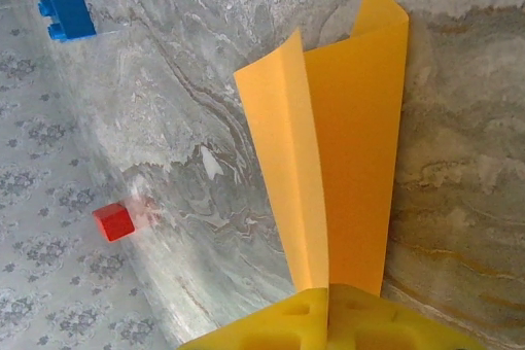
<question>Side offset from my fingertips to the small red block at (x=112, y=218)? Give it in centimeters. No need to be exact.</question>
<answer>That's 24 cm left.</answer>
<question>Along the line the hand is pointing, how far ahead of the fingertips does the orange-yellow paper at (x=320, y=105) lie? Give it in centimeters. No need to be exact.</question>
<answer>Looks like 2 cm.</answer>
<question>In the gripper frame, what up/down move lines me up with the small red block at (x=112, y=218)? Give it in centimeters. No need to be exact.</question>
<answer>It's 19 cm down in the gripper's frame.</answer>
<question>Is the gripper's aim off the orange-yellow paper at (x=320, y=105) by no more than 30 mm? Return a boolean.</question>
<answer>False</answer>
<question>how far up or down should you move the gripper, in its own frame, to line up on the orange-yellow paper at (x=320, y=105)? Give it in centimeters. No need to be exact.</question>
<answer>Move the gripper 4 cm up.</answer>
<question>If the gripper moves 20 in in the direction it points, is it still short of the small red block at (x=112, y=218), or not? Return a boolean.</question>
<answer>False</answer>
